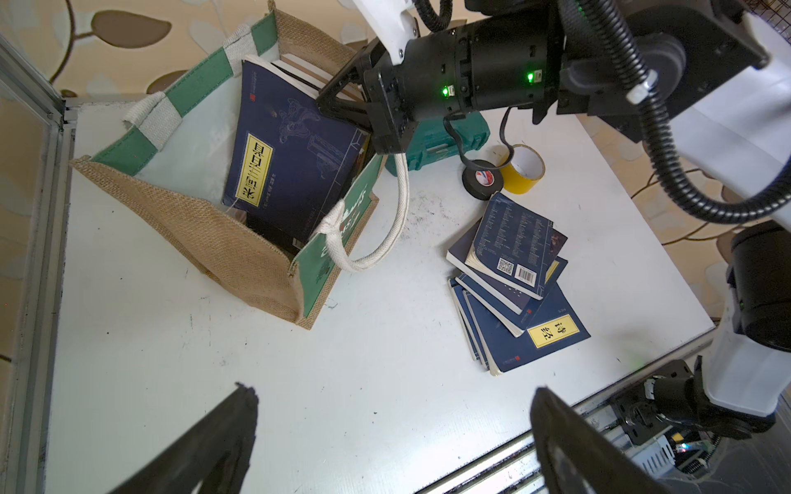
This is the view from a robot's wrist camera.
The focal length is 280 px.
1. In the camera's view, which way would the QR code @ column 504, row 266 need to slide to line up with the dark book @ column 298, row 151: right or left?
left
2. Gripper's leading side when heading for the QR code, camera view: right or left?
right
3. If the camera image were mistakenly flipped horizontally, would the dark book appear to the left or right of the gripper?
right
